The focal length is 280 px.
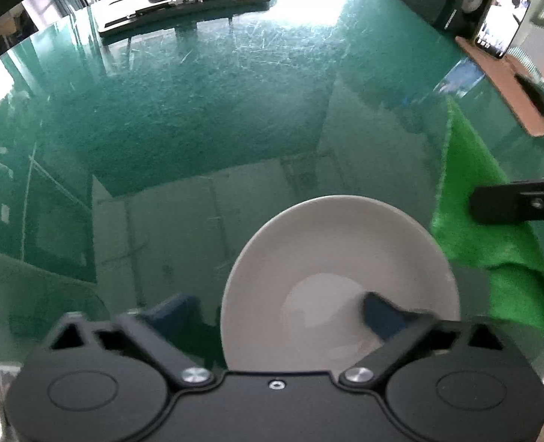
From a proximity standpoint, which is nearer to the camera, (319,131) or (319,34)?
(319,131)

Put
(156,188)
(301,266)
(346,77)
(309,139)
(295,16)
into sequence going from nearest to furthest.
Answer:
(301,266) → (156,188) → (309,139) → (346,77) → (295,16)

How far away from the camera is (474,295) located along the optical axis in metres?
0.166

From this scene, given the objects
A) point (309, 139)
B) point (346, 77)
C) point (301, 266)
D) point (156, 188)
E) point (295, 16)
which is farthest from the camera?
point (295, 16)

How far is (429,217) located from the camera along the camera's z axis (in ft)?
0.609

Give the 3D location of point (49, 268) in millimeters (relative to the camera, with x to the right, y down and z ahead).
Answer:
(-161, 33, 151)

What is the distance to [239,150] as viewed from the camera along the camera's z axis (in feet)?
0.631

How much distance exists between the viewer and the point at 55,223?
163 mm

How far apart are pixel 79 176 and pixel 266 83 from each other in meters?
0.171

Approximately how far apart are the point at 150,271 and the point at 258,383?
12.5 cm

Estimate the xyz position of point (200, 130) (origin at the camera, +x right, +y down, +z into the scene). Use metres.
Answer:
(-0.054, -0.068, 0.196)

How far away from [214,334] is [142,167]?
0.125m

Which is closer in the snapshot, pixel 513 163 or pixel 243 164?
pixel 243 164

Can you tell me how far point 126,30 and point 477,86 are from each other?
1.501 ft

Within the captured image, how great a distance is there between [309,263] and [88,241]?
147mm

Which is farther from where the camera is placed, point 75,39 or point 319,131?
point 75,39

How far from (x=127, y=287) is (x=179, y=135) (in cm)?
11.4

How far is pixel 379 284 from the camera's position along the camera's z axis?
13.2 centimetres

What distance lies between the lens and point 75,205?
0.169m

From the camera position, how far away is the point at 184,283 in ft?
0.518

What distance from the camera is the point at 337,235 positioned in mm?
131

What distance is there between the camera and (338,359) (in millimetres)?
125

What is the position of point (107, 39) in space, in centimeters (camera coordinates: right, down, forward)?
(-20.2, -22.2, 24.2)
